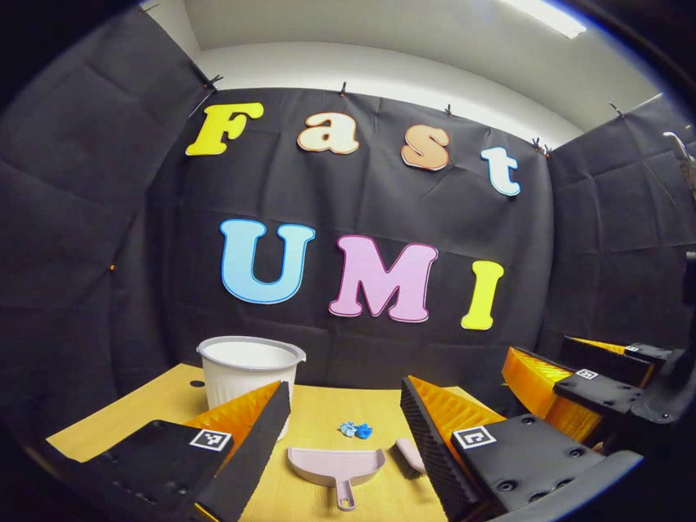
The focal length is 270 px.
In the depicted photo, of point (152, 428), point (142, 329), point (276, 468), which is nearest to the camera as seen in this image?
point (152, 428)

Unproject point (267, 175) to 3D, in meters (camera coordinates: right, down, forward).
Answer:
(-0.290, -0.356, 0.881)

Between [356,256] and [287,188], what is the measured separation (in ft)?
1.201

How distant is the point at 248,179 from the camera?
0.875 m

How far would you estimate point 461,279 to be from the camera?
88.8cm

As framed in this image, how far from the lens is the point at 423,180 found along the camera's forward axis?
3.087 feet

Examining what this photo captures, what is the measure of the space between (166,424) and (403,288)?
2.765 ft

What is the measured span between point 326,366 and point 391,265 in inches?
17.72

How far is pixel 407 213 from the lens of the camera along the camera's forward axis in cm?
90.5

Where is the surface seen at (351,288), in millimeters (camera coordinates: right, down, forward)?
(11, 100, 853)

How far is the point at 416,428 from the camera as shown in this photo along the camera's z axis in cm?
9.6

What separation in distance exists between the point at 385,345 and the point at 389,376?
5.33 inches

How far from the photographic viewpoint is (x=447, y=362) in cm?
83.9

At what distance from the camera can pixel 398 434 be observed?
0.517 metres

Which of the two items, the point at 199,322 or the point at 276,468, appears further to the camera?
the point at 199,322

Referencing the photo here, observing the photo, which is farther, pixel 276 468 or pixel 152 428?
pixel 276 468

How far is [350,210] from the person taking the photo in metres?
0.890

